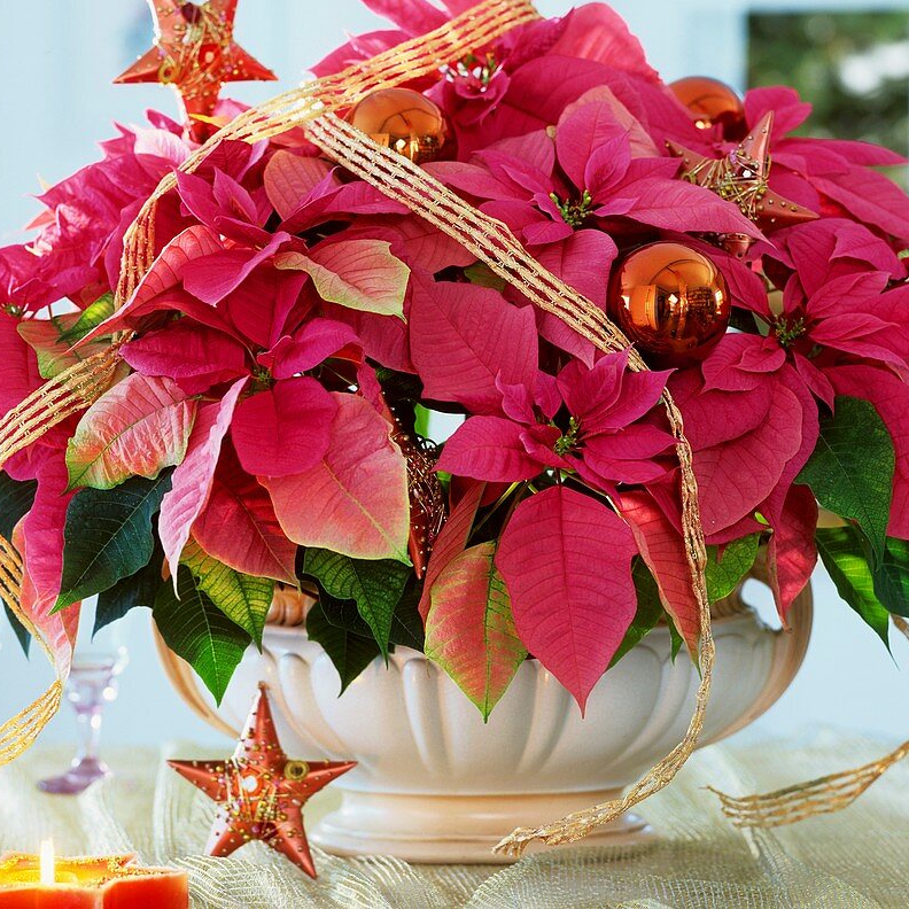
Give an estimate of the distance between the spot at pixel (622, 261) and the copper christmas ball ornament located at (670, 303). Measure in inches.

~1.7 in

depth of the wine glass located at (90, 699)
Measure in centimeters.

~140.4 cm

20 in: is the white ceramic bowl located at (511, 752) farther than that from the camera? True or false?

True

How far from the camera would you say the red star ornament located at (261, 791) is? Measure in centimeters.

~108.6 cm

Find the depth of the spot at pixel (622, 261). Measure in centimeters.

~102.4 cm

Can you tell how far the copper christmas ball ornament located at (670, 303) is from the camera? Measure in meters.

~0.993 m

